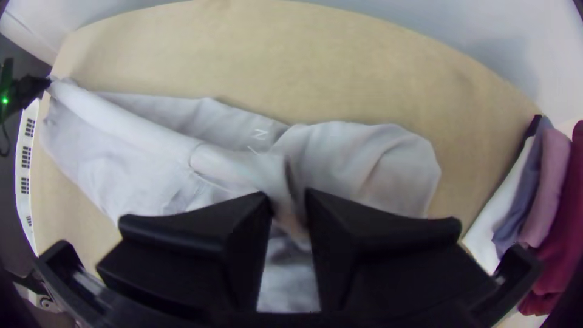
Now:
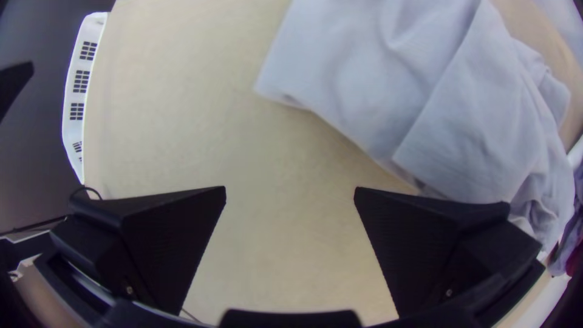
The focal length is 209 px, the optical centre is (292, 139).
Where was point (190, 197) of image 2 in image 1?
on the gripper
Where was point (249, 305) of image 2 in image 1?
out of view
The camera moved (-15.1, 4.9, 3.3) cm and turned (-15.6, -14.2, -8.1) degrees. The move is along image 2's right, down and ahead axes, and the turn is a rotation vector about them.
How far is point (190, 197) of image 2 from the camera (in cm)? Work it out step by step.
Match in image 1: it moves with the camera, so can't triangulate
Estimated depth ≈ 6.9 cm
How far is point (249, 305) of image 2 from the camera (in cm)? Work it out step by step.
Match in image 1: out of view, so can't triangulate
Estimated depth ≈ 22.7 cm
